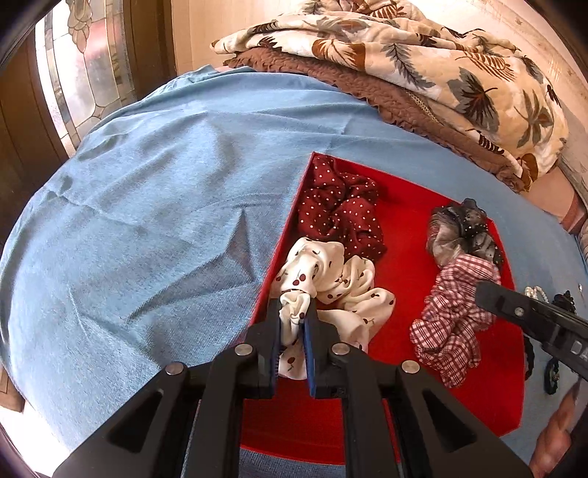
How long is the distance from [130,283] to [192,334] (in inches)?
2.72

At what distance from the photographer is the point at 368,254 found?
16.2 cm

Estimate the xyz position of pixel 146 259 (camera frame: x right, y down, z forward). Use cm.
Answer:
(-12.0, 1.1, 15.7)

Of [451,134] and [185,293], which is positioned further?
[451,134]

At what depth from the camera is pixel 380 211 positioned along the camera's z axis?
0.21 meters

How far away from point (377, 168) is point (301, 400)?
268 millimetres

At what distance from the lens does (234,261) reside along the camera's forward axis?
16.6cm

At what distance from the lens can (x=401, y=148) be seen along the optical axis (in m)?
0.31

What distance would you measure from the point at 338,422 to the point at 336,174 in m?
0.18

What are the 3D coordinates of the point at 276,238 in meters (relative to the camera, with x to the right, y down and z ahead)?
(-0.013, -0.007, 0.185)

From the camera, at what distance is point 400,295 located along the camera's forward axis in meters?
0.16

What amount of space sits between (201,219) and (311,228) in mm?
101

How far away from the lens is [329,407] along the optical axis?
0.11m

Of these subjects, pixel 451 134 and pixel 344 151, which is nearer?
pixel 344 151

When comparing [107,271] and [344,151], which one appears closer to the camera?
[107,271]

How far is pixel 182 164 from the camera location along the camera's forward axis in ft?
0.75

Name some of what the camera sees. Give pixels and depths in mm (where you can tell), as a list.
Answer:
- black-grey sheer scrunchie (463, 231): 162 mm
- red tray (404, 228): 204 mm
- blue cloth (147, 220): 180 mm
- folded leaf-print blanket (404, 54)
- dark red dotted scrunchie (341, 213): 170 mm
- white cherry-print scrunchie (330, 283): 129 mm

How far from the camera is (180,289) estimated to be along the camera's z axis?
0.15m
